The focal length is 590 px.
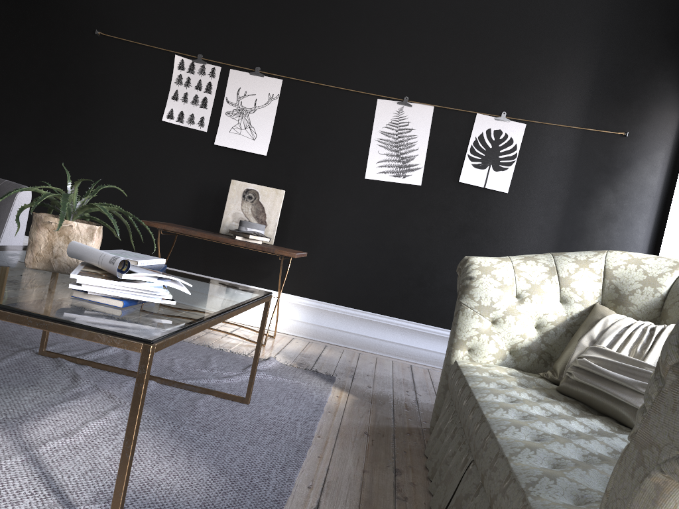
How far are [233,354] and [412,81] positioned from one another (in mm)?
2636

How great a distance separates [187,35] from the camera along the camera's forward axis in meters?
4.94

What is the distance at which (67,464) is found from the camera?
1.88 meters

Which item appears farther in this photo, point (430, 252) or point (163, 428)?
point (430, 252)

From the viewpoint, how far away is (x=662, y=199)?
467 centimetres

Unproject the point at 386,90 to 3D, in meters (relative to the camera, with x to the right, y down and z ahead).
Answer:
(0.38, -1.44, 4.82)

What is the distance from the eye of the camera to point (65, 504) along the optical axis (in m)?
1.64

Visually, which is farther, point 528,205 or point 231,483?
point 528,205

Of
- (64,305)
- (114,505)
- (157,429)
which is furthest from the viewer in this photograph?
(157,429)

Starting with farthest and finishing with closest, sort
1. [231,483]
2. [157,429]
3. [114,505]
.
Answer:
[157,429], [231,483], [114,505]

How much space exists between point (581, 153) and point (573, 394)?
9.62 feet

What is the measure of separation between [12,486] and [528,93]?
14.4 ft

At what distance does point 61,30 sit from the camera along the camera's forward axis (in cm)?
503

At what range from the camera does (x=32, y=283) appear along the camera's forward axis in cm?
179

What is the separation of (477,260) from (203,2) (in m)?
3.40

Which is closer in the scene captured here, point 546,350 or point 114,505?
point 114,505

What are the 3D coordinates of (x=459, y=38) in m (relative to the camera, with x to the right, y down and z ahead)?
(0.97, -1.85, 4.75)

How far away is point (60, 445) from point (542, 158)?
404 cm

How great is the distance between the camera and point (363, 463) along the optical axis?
2434 mm

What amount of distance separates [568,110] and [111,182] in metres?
3.84

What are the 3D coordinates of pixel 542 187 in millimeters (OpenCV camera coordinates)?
(1634, -632, 4742)

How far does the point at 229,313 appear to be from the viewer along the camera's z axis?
2088mm

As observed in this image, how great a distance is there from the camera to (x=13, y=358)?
2.79 m
